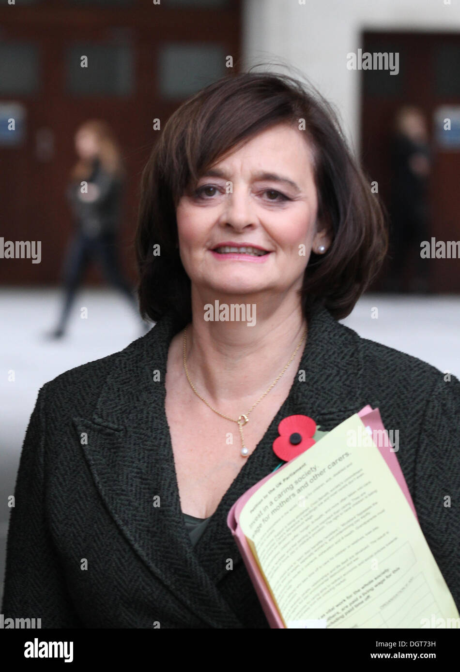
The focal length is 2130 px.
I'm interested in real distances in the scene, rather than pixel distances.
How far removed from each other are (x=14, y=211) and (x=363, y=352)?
940 inches

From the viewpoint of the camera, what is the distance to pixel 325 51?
979 inches

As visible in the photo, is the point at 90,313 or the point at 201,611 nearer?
the point at 201,611

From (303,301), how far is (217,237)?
44 cm

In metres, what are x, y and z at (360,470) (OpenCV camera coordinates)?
(0.21, 0.21, 3.36)

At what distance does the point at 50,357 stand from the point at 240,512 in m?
13.6

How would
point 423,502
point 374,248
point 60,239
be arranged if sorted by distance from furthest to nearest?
1. point 60,239
2. point 374,248
3. point 423,502

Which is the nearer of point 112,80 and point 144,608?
point 144,608

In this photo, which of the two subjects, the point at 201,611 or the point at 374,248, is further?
the point at 374,248

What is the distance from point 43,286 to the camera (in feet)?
92.1

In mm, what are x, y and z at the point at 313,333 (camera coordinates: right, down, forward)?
(169, -4, 4305)

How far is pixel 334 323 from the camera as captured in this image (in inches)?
172

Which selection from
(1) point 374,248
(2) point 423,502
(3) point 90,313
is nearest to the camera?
(2) point 423,502

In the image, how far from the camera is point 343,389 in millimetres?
4086

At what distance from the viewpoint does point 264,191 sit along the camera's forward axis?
405cm

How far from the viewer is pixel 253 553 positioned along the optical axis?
3213mm

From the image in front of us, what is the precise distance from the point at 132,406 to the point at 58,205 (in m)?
23.9

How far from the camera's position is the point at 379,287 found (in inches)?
1056

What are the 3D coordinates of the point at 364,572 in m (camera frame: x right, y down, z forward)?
(0.21, 0.37, 3.31)

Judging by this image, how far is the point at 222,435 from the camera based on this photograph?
14.0 feet

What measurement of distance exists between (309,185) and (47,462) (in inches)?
29.8

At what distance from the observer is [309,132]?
4.27m

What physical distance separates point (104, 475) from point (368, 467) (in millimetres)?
862
